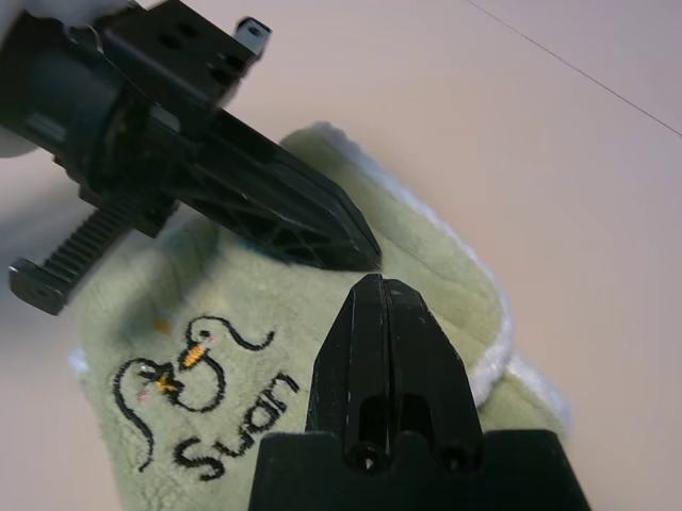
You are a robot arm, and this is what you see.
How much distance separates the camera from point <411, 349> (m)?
0.089 metres.

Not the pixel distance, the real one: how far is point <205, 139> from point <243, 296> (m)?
It's about 0.068 metres.

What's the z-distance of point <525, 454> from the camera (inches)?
Looks like 2.4 inches.

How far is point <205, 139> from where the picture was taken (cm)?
Close to 13.0 centimetres.

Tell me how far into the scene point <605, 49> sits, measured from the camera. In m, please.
0.372 metres from the camera.

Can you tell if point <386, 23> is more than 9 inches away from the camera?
yes

